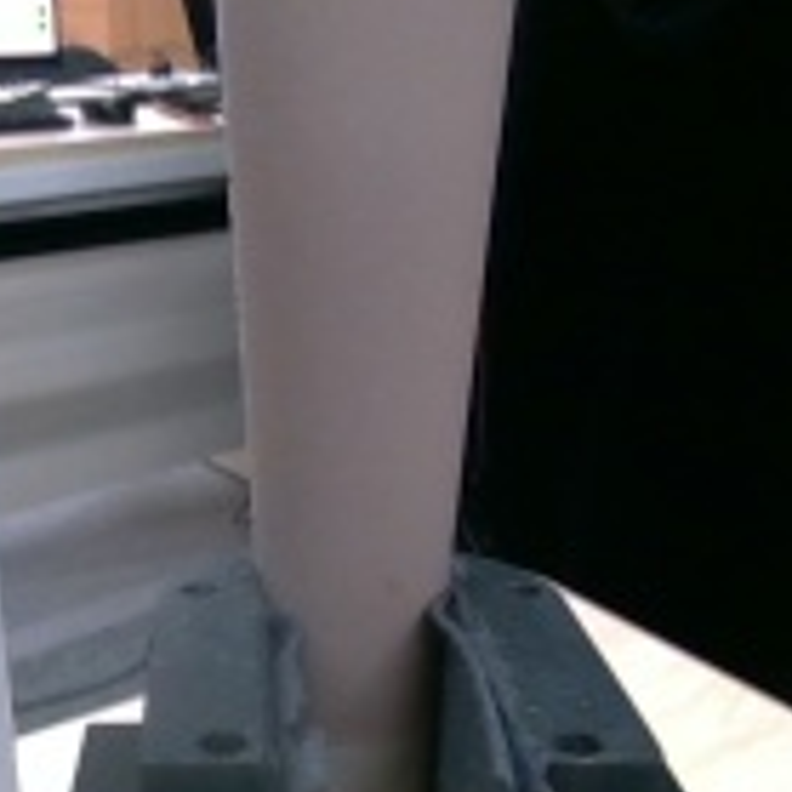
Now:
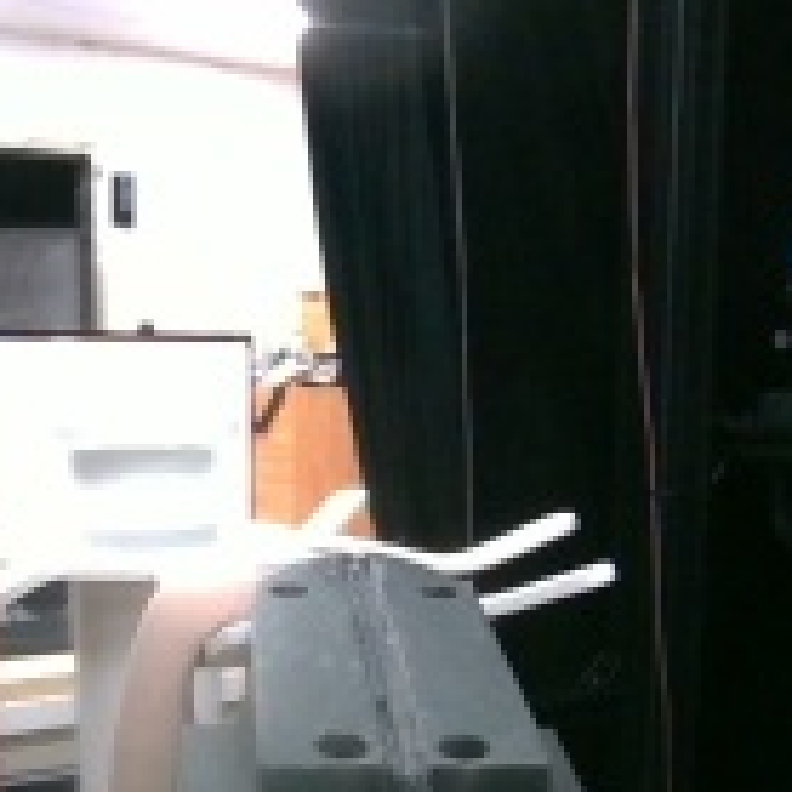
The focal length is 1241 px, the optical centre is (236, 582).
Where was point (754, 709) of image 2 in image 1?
[565, 193]
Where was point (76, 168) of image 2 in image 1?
out of view
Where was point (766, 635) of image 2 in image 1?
[582, 114]
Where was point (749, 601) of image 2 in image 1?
[568, 76]
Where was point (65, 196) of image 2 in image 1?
out of view
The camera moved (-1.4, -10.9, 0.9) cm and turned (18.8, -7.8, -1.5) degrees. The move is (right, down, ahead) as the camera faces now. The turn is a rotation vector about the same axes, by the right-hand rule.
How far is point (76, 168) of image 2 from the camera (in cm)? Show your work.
In image 1: out of view, so can't triangulate
Estimated depth ≈ 436.1 cm
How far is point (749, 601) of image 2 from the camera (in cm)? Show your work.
In image 1: (568, 76)
Lens distortion: small
With the camera's turn undone = (568, 76) rotated by (-18.8, 7.8, 1.5) degrees = (734, 507)
Shift in y = 507 − 601 = -94 px
Pixels from centre = 507 − 582 = -75 px
Depth = (focal length × move down − pixels from centre × move ahead) / shift = (1241 × (-10.9) − (-75) × 0.9) / (-94) = (-13526.9 − (-67.5)) / (-94) = -13459.4 / (-94) = 143.2 cm
